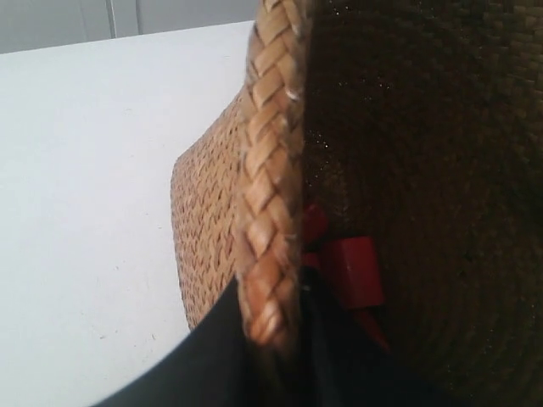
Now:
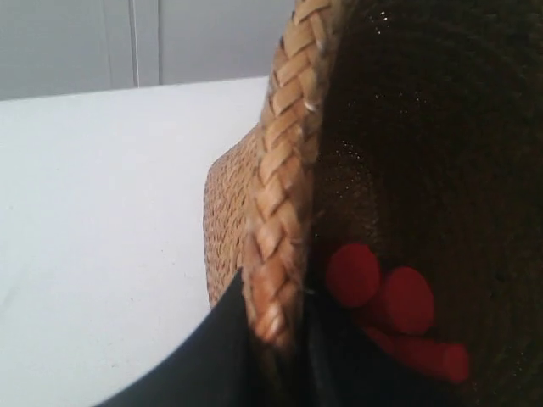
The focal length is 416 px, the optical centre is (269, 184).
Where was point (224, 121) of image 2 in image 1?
[205, 77]
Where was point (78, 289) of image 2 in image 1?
[56, 268]
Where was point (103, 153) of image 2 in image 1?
[74, 119]
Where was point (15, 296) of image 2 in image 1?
out of view
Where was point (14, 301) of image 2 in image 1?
out of view
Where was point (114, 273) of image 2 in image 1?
[93, 249]
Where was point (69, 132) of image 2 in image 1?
[35, 97]
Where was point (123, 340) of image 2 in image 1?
[107, 319]
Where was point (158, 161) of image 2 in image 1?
[134, 125]
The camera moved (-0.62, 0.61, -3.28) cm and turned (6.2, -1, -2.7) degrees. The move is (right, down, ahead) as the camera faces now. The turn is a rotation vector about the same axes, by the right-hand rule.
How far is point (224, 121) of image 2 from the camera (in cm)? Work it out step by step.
In image 1: (205, 77)
Lens distortion: small
With the camera's turn undone = (205, 77) rotated by (-6.2, 1, 2.7) degrees = (218, 121)
Parallax in x = 218 - 224 = -6 px, too small to triangulate
Depth by eye ≈ 64.5 cm
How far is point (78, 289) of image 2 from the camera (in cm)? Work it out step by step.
In image 1: (56, 268)
Lens distortion: small
With the camera's turn undone = (56, 268) rotated by (-6.2, 1, 2.7) degrees = (55, 305)
Parallax in x = 55 - 78 = -23 px
Pixels from centre = 55 - 269 = -214 px
Depth = (focal length × move right - pixels from centre × move ahead) / parallax = (416 × (-0.62) - (-214) × (-3.28)) / (-23) = (-257.92 - 701.92) / (-23) = -959.84 / (-23) = 41.7 cm
